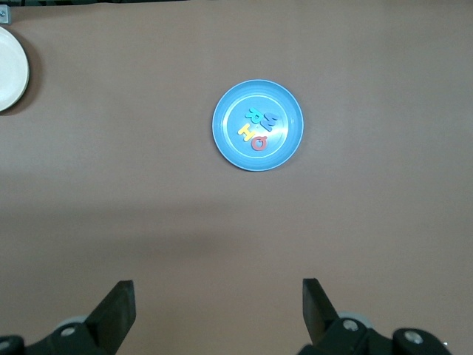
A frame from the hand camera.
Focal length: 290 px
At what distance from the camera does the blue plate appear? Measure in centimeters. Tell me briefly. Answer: In camera coordinates, the blue plate has a depth of 63.4 cm.
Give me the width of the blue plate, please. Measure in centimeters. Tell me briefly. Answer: The breadth of the blue plate is about 19.6 cm.
